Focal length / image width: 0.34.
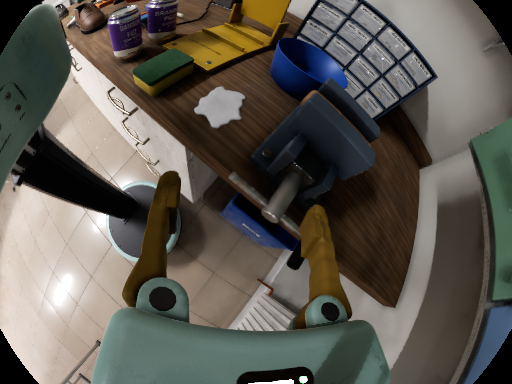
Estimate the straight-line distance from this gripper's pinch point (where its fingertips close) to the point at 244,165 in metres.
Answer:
0.115

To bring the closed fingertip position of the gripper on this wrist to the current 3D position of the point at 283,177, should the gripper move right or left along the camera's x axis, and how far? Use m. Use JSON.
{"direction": "right", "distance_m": 0.044}

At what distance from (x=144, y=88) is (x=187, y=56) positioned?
3.64 inches

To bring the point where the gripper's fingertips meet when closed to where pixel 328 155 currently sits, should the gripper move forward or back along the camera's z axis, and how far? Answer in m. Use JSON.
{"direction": "forward", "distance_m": 0.051}

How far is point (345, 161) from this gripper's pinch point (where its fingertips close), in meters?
0.124

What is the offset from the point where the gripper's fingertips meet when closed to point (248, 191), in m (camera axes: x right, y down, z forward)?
(0.001, -0.010, 0.045)

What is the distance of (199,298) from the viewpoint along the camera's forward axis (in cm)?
88.6

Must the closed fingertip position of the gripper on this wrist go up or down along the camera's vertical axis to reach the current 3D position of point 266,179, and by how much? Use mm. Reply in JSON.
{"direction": "up", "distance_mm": 27}

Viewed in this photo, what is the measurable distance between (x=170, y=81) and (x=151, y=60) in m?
0.061

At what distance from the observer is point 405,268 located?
12.56 inches

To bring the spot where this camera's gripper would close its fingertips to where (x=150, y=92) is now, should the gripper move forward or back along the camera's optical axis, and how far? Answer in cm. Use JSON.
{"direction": "forward", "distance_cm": 7.4}

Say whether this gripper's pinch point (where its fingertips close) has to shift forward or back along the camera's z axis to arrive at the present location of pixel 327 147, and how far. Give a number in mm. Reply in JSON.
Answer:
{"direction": "forward", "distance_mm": 43}

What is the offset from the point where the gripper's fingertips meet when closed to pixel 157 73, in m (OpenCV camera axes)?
(-0.145, -0.194, 0.062)

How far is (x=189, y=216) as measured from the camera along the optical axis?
99.7 cm

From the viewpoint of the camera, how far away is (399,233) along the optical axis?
13.09 inches

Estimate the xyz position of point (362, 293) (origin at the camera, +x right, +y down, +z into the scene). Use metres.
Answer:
(0.346, 0.330, 0.427)

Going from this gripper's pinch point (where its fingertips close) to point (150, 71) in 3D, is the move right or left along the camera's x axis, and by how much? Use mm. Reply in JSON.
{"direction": "left", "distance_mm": 159}

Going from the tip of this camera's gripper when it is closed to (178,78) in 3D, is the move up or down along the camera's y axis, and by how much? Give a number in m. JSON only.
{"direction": "up", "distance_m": 0.203}

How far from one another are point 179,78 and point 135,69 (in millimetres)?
82

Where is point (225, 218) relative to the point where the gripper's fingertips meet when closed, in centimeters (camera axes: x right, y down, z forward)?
(-17.7, 15.2, 91.1)
